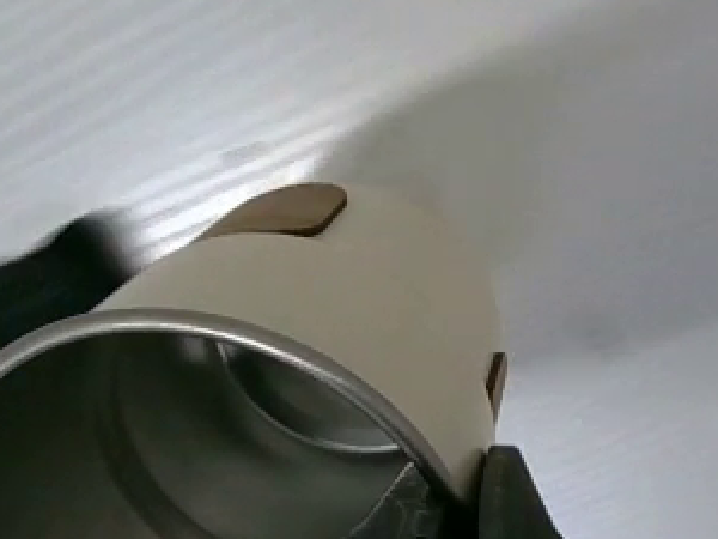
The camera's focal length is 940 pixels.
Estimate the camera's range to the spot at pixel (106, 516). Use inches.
6.5 in
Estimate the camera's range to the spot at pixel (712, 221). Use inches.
8.3 in
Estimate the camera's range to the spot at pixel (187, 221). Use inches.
9.4 in
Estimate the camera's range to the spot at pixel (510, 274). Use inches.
8.9 in
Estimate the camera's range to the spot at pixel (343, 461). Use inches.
7.5 in
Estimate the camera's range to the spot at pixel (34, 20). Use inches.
9.2 in
